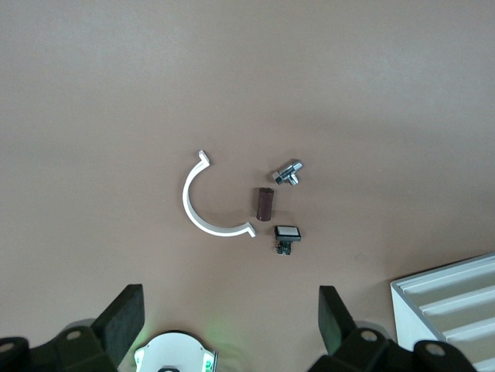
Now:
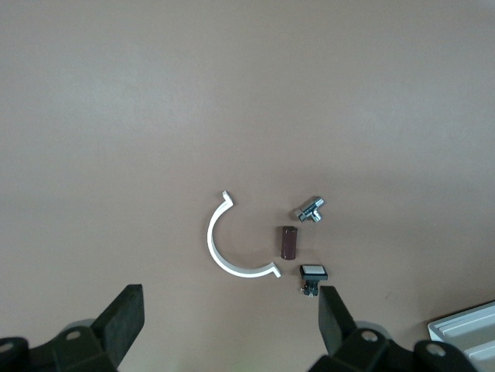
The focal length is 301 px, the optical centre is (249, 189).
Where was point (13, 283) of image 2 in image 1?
out of view
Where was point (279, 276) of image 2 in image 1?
[254, 236]
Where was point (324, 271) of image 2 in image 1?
[298, 233]
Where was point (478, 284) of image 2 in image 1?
[441, 248]
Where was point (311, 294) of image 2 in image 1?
[284, 253]
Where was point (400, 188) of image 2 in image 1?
[379, 155]
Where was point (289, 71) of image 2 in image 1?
[274, 22]
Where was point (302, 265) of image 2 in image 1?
[277, 226]
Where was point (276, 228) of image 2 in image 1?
[253, 189]
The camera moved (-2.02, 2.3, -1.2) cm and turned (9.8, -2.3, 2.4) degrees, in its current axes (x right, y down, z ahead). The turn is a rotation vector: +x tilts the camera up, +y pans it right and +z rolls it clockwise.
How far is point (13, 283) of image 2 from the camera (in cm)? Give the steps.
Match in image 1: out of view, so can't triangulate
Estimated depth ~ 59.1 cm
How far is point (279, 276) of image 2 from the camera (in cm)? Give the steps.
Match in image 1: (254, 236)
Lens distortion: small
Corrected for the turn = (254, 236) rotated by (-9.8, 2.3, -2.4) degrees = (270, 290)
Shift in y = 290 - 276 = 14 px
Pixels from centre = 290 - 189 = 101 px
Depth = (focal length * move down - pixels from centre * move ahead) / shift = (301 * 2.3 - 101 * (-1.2)) / 14 = (692.3 - (-121.2)) / 14 = 813.5 / 14 = 58.1 cm
